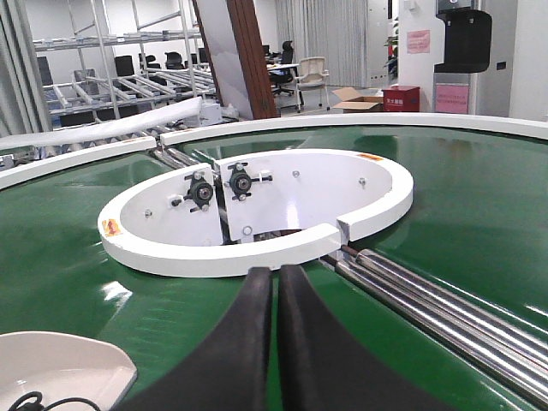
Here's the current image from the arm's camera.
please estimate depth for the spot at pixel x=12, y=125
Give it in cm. Approx. 235.7 centimetres.
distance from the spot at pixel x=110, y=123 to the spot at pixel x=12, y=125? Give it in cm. Approx. 74.3 centimetres.
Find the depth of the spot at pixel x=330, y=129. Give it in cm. Approx. 157.1 centimetres.
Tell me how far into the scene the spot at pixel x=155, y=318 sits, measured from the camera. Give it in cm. Approx. 54.7 centimetres.
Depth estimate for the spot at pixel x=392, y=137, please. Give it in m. Approx. 1.357 metres.
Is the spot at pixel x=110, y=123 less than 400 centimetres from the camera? Yes.
